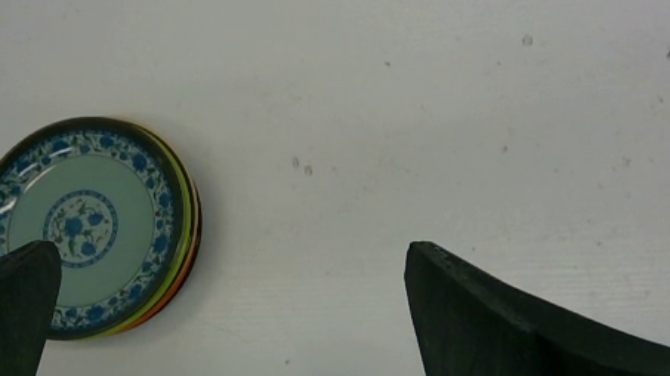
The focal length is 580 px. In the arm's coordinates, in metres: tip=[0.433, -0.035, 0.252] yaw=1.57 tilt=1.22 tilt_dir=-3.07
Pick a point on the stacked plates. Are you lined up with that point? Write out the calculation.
Stacked plates: at (83, 227)
Where the gripper would land, going straight down: (320, 332)
Offset right in the picture: about -0.153 m
Offset up in the picture: about 0.069 m
Picture right, in the arm's axes = (cos(yaw), sin(yaw)) = (cos(1.57), sin(1.57)) = (0.001, 1.000)
Picture up, in the arm's axes = (-sin(yaw), cos(yaw)) = (-1.000, 0.001)
Move = offset right * picture right + offset up * picture up = -0.153 * (0.001, 1.000) + 0.069 * (-1.000, 0.001) = (-0.069, -0.153) m
Target = tip + move = (0.433, -0.035) + (-0.069, -0.153) = (0.364, -0.188) m
Distance to move = sqrt((-0.069)^2 + (-0.153)^2) = 0.168 m
Lined up (within 0.02 m)? 0.168 >= 0.02, so no
